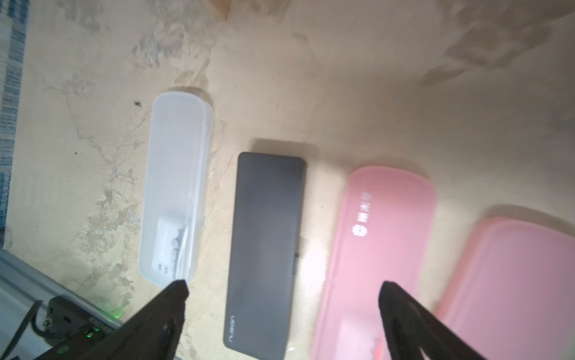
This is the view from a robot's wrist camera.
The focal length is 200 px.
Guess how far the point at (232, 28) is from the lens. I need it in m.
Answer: The distance from the camera to the point at (232, 28) is 0.230 m.
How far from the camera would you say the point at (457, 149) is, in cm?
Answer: From the lens, the point at (457, 149) is about 18.4 cm away.
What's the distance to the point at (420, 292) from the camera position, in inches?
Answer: The distance from the camera to the point at (420, 292) is 7.7 in.
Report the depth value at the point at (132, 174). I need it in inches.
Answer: From the viewpoint of this photo, the point at (132, 174) is 10.7 in away.
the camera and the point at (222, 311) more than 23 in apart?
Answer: No.
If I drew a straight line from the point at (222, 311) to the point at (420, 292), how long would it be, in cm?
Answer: A straight line from the point at (222, 311) to the point at (420, 292) would be 21.7 cm long.
